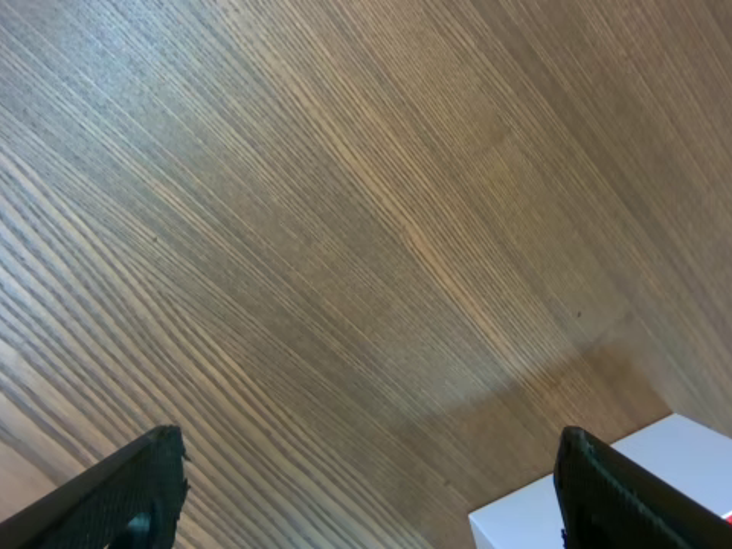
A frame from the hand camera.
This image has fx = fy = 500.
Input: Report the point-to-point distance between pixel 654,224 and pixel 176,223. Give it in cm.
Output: 32.5
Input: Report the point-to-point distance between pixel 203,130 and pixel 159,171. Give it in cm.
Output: 3.2
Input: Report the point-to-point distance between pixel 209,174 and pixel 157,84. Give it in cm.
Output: 5.1
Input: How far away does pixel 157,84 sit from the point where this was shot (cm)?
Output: 25.5
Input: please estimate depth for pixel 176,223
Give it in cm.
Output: 26.6
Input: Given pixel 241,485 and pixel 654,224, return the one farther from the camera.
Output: pixel 654,224
